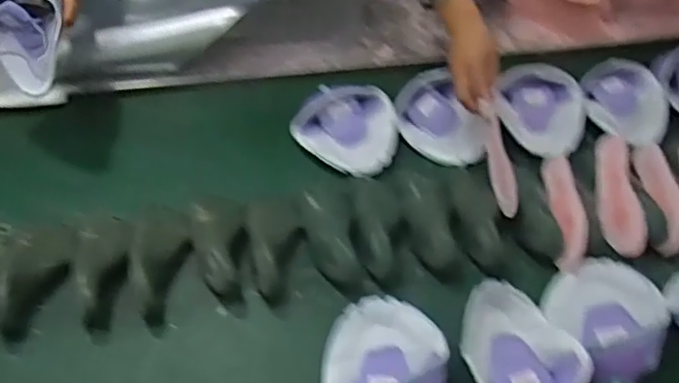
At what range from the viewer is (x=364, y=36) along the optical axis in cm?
120.3

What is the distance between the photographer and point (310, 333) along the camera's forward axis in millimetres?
811

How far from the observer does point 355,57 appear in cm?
117.8

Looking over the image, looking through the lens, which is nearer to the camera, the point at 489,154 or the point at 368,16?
the point at 489,154

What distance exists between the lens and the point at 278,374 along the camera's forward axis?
778 millimetres

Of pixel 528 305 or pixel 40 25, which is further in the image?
pixel 40 25

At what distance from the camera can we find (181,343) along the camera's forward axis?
0.800m

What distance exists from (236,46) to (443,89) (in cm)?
39.1

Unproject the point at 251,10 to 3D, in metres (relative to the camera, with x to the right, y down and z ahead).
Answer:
(-0.160, -0.330, 1.100)

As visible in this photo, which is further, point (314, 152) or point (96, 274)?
point (314, 152)

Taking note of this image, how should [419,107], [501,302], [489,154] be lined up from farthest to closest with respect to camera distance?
[419,107] → [489,154] → [501,302]

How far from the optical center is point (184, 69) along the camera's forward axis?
1.105 meters

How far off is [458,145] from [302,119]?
0.269 m

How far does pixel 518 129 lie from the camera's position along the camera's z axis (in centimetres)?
104.1

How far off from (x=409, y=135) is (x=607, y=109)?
366 millimetres

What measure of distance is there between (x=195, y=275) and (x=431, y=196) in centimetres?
37.1

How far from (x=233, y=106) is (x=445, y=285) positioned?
1.802 ft

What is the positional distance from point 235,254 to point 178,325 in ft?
0.402

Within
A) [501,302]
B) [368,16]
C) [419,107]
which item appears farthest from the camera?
[368,16]

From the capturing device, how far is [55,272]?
833mm

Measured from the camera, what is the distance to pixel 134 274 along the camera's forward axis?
2.632ft

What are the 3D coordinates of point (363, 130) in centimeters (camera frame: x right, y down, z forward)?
(4.1, -10.3, 102.3)

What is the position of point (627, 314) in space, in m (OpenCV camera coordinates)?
(0.377, 0.160, 0.789)
